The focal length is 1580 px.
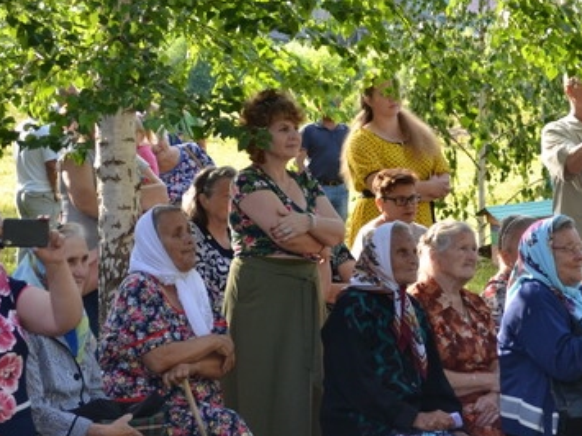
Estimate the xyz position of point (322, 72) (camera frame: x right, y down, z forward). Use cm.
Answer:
(13, -61, 672)

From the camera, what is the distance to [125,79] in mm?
5626

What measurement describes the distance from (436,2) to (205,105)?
171 centimetres

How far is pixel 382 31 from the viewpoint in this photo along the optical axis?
6.55 meters

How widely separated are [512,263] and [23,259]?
83.9 inches

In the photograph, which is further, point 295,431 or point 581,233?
point 581,233

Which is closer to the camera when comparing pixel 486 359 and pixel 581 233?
pixel 486 359

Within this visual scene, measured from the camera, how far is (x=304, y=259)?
6.18 metres

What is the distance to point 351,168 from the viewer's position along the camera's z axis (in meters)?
7.51

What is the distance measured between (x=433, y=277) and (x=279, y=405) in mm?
789

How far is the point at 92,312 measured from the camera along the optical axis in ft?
24.2

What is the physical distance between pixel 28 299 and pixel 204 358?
2.47 feet

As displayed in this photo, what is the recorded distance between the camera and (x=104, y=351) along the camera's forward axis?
592 cm

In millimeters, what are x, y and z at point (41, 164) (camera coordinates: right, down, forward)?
(-1290, -276, 8288)

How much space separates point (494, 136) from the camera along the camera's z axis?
1228 cm

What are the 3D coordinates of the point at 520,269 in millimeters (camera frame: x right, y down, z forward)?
(885, 199, 6071)

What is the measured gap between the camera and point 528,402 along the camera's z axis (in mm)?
5830

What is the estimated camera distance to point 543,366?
578cm

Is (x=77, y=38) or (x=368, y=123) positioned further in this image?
(x=368, y=123)

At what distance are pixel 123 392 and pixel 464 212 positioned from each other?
6858 millimetres

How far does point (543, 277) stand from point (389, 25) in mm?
1860
